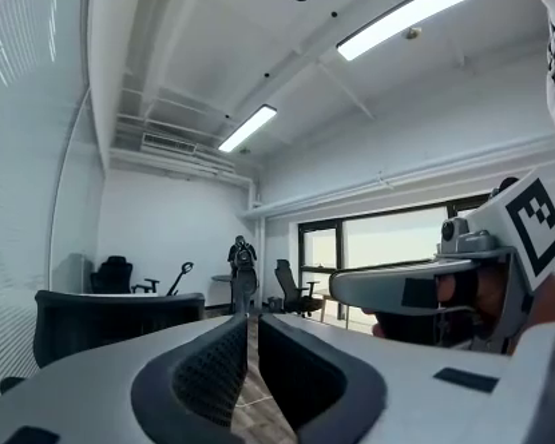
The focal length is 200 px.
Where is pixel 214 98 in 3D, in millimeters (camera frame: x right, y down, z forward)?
(-892, -1839, 2592)

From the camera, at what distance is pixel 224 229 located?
4.084 m

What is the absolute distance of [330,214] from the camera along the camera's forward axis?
345.6cm

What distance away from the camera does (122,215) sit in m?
2.834

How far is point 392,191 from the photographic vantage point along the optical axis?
2.751 metres

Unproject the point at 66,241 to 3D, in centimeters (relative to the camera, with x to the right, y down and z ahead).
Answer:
(-161.3, 16.6, 106.7)

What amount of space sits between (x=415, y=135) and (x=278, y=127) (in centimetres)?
209.2

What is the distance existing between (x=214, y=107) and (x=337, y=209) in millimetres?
2589

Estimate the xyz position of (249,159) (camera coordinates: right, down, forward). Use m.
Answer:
(-0.588, -1.342, 4.183)

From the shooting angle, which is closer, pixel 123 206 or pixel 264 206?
pixel 123 206

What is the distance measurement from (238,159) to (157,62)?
2451 mm

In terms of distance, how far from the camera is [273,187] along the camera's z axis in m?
4.243

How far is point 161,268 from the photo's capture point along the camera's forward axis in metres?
3.185

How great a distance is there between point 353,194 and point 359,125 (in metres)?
1.126

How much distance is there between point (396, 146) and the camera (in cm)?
253.1

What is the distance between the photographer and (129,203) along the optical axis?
2.928 metres

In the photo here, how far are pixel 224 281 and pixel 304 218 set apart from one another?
195.8cm

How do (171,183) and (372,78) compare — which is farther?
(171,183)

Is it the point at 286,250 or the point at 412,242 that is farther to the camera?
the point at 286,250

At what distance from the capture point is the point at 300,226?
4.069 metres

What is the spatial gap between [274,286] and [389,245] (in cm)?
236.8
